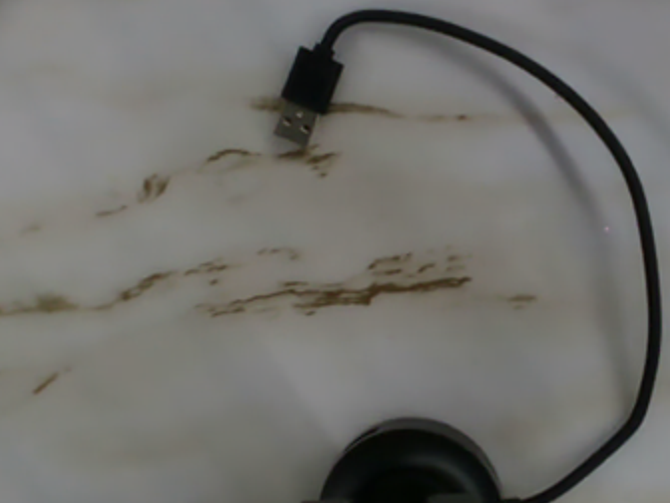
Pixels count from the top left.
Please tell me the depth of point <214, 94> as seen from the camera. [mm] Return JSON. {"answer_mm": 303}
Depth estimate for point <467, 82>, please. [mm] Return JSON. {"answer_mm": 290}
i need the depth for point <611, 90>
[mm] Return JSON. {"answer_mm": 282}
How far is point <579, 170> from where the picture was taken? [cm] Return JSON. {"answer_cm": 28.5}
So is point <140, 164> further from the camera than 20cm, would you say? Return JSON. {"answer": true}
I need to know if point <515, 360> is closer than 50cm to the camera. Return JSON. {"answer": true}
